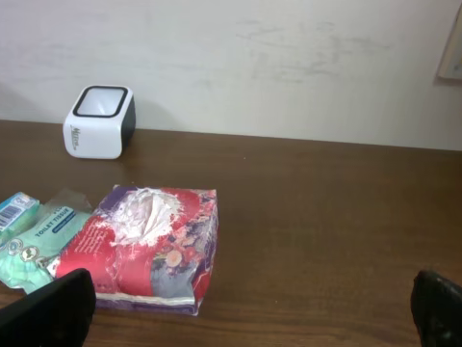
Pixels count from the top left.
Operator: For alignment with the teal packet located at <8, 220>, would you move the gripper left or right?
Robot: Left
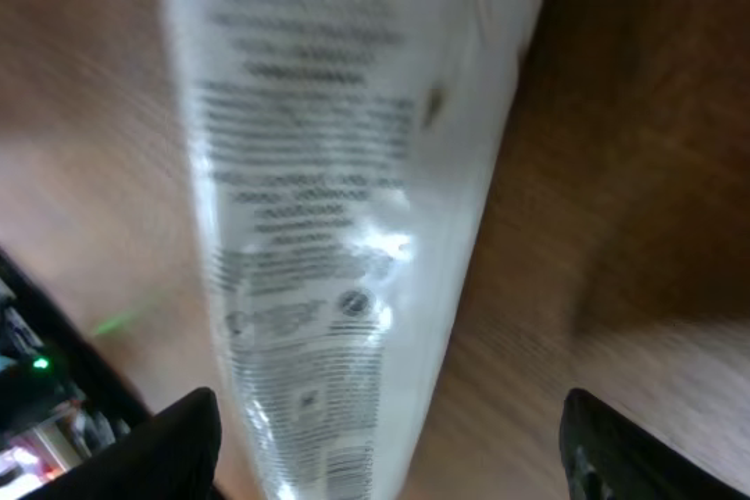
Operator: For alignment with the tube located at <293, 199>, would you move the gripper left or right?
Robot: Left
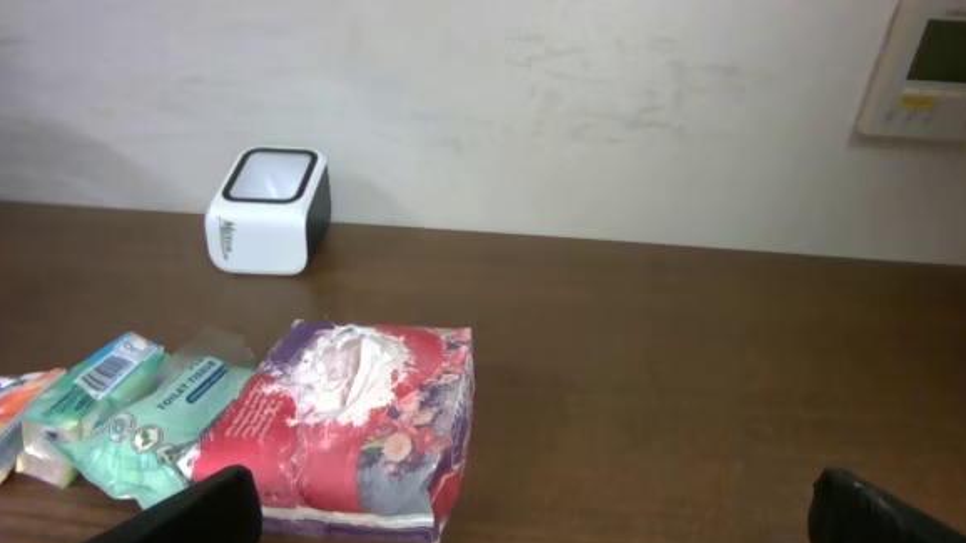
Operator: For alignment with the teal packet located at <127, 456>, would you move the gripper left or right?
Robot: Left
